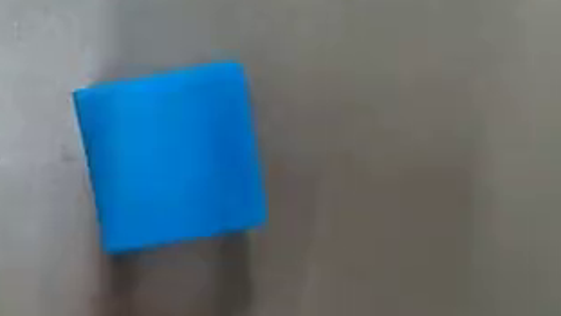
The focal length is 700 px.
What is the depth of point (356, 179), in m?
0.182
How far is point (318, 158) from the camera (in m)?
0.180
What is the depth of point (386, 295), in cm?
18.8
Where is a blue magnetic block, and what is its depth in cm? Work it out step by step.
Pixel: (172, 152)
Endpoints: (157, 75), (187, 239)
Apparent span = sqrt((187 - 157)^2 + (239 - 75)^2) = 167 px
Physical span: about 3.4 cm
Distance from the camera = focal length * physical span / apparent span = 700 * 3.4 / 167 = 14.3 cm
